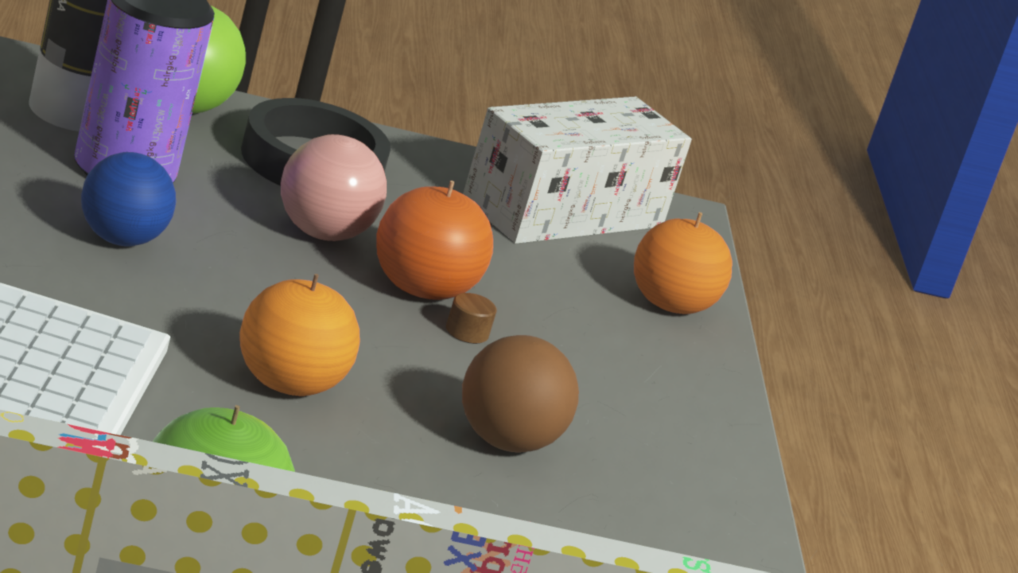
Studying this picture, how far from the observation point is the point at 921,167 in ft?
11.48

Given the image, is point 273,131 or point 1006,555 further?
point 1006,555

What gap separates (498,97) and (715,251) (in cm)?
187.1

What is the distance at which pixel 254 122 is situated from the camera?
5.938 ft

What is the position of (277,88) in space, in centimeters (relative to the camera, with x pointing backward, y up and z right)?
(-344.8, 24.8, -29.1)

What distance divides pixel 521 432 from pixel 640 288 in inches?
10.19

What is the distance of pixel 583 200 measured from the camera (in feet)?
6.00

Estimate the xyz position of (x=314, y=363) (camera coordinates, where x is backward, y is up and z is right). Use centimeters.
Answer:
(-153.1, -4.3, -10.8)

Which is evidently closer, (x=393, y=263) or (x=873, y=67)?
(x=393, y=263)

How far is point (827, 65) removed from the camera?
158.76 inches

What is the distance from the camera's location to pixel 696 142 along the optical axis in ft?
11.99

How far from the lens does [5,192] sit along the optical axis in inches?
66.38

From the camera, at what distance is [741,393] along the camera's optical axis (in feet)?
5.61

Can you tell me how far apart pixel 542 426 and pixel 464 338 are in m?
0.15

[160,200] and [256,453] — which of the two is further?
[160,200]

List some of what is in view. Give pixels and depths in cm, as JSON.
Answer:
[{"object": "ball", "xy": [333, 188], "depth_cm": 170.1}]

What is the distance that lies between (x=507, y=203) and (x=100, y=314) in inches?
13.76

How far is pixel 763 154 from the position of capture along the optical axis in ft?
12.06
